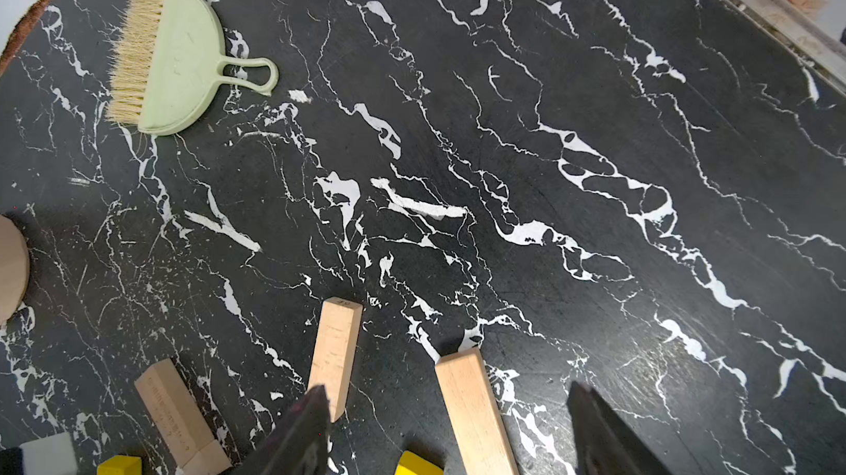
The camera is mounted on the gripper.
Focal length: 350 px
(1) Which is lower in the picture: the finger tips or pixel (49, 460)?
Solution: Pixel (49, 460).
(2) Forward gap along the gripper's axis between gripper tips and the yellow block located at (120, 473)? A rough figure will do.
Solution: Approximately 10 cm.
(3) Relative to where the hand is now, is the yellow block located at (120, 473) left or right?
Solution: Left.
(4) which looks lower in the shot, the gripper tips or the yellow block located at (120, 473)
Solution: The yellow block located at (120, 473).
